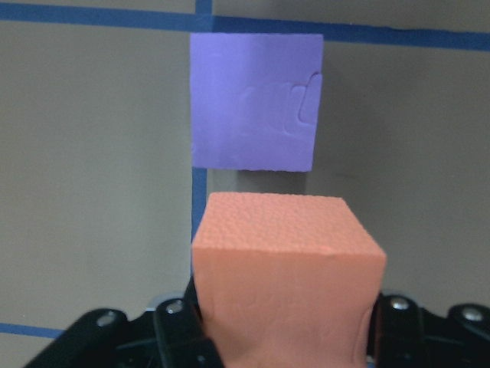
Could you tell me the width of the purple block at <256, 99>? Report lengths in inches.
I'd say 2.3 in.
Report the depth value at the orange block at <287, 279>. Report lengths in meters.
That's 0.106 m.
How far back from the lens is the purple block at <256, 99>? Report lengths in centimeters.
Close to 16.3 cm.
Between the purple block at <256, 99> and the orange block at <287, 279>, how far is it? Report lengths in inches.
It comes to 3.5 in.
